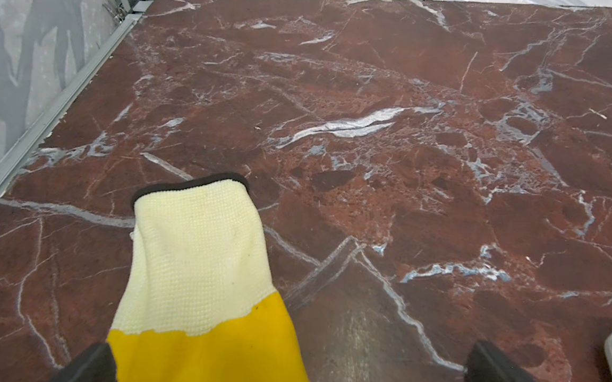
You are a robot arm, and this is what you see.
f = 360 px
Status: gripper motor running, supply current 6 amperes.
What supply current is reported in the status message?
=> The reported supply current is 6 amperes.
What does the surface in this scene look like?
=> It is a polished, reddish-brown surface with white and grey veins, resembling marble.
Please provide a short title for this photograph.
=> Work Glove on Veined Stone
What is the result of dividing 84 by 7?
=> Dividing 84 by 7 gives 12.
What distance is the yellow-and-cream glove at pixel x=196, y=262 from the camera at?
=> 16.6cm
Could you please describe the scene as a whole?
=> A cream knitted glove with a dark cuff edge and a yellow coated section lies on a reddish-brown, marble-like surface. Pale veins run across the surface, and a light grey strip borders it at the upper left. Dark, blurred tips are visible at the bottom edge of the view.
